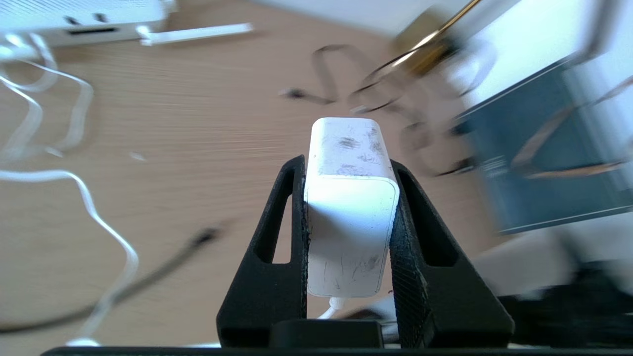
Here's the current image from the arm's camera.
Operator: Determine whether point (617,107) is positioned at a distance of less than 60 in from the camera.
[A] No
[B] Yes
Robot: [B] Yes
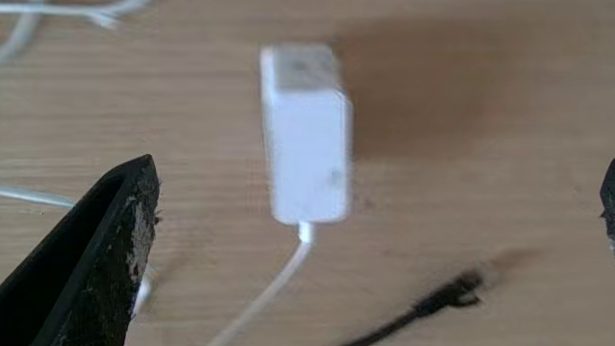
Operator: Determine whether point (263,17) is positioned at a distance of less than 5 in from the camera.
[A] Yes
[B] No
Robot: [B] No
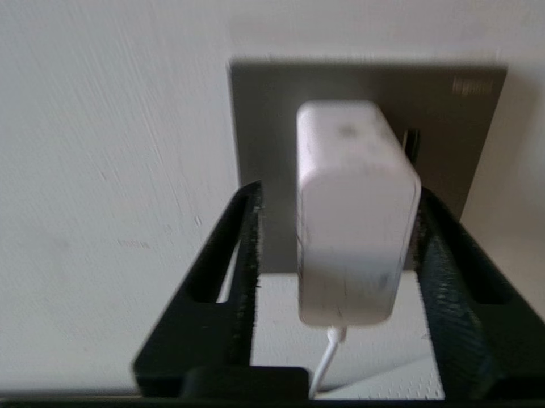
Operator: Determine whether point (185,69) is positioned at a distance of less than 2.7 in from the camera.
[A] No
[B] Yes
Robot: [A] No
